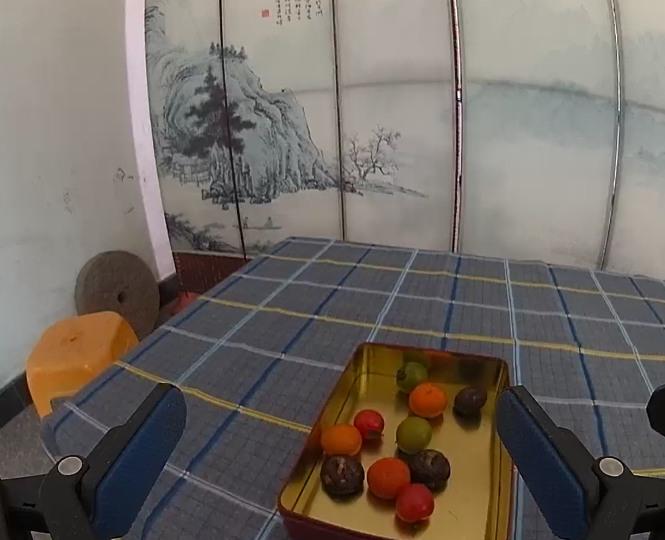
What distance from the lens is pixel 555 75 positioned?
2.565 feet

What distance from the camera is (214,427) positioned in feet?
1.201

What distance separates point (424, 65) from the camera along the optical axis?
96.6cm

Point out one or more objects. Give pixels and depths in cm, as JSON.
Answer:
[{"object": "round grindstone", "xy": [117, 288], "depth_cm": 151.4}, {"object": "shallow gold-lined red tin", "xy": [496, 478], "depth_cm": 27.7}, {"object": "blue checked cloth", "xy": [277, 327], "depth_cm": 55.2}, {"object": "orange plastic stool", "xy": [75, 352], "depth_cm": 75.4}, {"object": "painted folding screen", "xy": [397, 82], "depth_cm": 105.2}]

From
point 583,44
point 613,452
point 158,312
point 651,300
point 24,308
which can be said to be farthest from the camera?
point 158,312

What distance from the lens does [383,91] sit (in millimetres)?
1102

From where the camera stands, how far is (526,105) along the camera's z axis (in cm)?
85.4

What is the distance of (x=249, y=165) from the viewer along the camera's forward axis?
1484 mm

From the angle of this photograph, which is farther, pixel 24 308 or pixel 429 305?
pixel 24 308

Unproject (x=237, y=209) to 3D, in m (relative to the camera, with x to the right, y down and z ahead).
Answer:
(-0.426, -0.270, 1.595)

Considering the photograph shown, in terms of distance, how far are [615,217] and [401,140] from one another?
724mm

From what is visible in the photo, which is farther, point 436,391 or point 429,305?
point 429,305

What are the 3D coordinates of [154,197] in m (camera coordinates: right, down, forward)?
(-0.924, -0.381, 1.729)

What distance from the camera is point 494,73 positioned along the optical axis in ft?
2.801

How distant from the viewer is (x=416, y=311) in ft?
1.891

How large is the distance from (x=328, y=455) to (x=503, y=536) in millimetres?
176

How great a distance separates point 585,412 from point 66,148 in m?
1.875

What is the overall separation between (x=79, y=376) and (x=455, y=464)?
84.0cm
